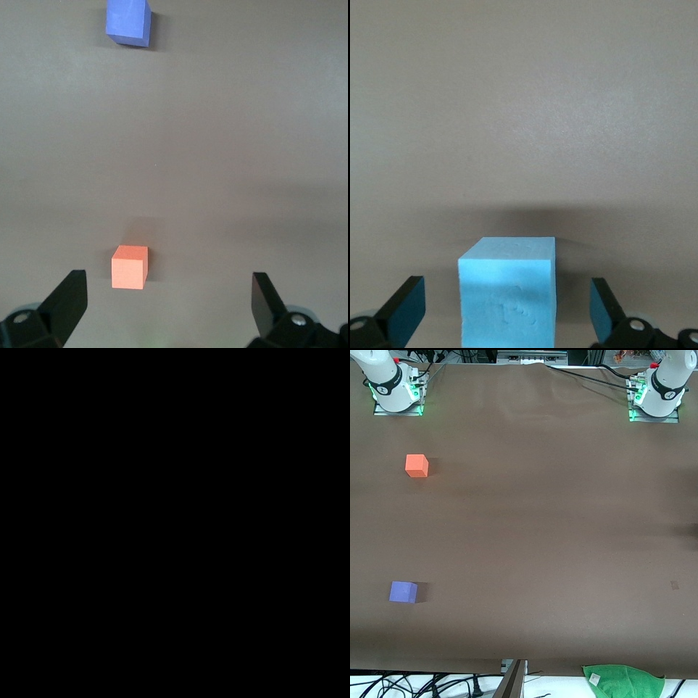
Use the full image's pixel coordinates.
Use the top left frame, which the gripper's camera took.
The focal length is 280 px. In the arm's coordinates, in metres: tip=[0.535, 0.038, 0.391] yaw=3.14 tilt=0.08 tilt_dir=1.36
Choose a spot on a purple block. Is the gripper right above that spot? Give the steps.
Purple block: pixel (128, 22)
Going straight down, the gripper lands at: (186, 167)
Offset right in the picture ≈ -0.083 m
Offset up in the picture ≈ 0.245 m
Picture right, in the arm's axes = (cos(yaw), sin(yaw)) = (cos(3.14), sin(3.14)) = (-1.000, 0.002)
Picture up, in the arm's axes = (-sin(yaw), cos(yaw)) = (-0.002, -1.000)
Move = offset right · picture right + offset up · picture up = -0.083 · (-1.000, 0.002) + 0.245 · (-0.002, -1.000) = (0.083, -0.245) m
New position = tip + move = (0.535, 0.038) + (0.083, -0.245) = (0.618, -0.207) m
Length of the move = √(0.083² + (-0.245)²) = 0.259 m
Lined up (within 0.02 m)? 0.259 ≥ 0.02, so no
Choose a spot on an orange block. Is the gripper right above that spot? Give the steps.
Orange block: pixel (130, 267)
Going straight down, the gripper lands at: (186, 167)
Offset right in the picture ≈ -0.106 m
Offset up in the picture ≈ -0.180 m
Picture right, in the arm's axes = (cos(yaw), sin(yaw)) = (cos(3.14), sin(3.14)) = (-1.000, 0.002)
Picture up, in the arm's axes = (-sin(yaw), cos(yaw)) = (-0.002, -1.000)
Move = offset right · picture right + offset up · picture up = -0.106 · (-1.000, 0.002) + (-0.180) · (-0.002, -1.000) = (0.106, 0.180) m
New position = tip + move = (0.535, 0.038) + (0.106, 0.180) = (0.641, 0.218) m
Length of the move = √(0.106² + 0.180²) = 0.209 m
Lined up (within 0.02 m)? 0.209 ≥ 0.02, so no
